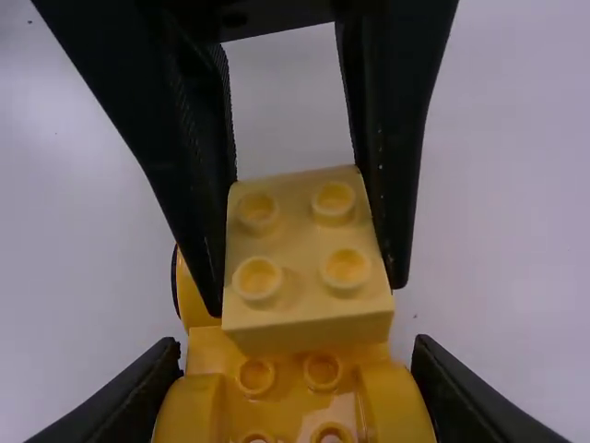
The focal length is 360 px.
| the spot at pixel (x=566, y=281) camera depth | 120mm |
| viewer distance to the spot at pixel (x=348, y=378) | 82mm |
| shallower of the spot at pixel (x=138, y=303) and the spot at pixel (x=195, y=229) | The spot at pixel (x=195, y=229) |
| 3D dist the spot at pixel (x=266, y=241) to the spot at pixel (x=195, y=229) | 17mm |
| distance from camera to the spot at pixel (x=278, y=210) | 80mm |
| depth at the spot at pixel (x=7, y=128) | 179mm |
